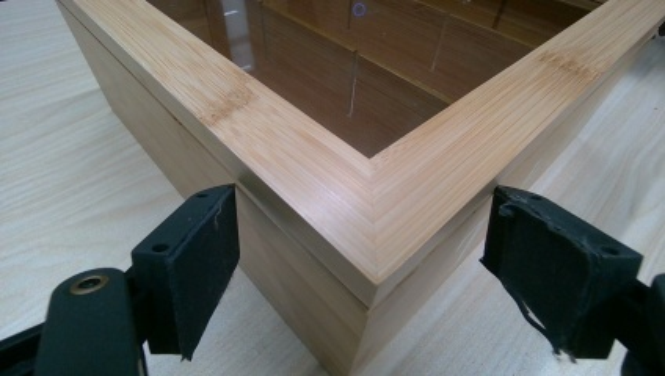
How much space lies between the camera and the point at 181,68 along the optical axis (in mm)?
99

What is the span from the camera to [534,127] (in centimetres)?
8.8

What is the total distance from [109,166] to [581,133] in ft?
1.017

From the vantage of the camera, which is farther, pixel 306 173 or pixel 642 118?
pixel 642 118

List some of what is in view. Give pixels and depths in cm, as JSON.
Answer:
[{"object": "box", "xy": [369, 227], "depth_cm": 6.4}]

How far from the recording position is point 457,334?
0.142 metres

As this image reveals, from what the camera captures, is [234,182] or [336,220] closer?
[336,220]

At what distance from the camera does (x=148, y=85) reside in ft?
0.350

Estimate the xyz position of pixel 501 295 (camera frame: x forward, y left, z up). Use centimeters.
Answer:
(15.4, -7.7, -4.9)

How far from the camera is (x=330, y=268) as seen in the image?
0.068 metres

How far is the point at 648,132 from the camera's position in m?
0.243

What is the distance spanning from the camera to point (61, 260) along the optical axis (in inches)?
6.18

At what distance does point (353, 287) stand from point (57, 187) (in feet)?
0.653

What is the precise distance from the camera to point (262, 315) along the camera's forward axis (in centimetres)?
14.4

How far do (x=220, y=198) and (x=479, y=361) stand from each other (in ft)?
0.401

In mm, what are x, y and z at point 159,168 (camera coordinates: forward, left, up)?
(199, 102, 12)

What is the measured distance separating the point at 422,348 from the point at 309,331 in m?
0.056

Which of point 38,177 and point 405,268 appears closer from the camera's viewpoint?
point 405,268
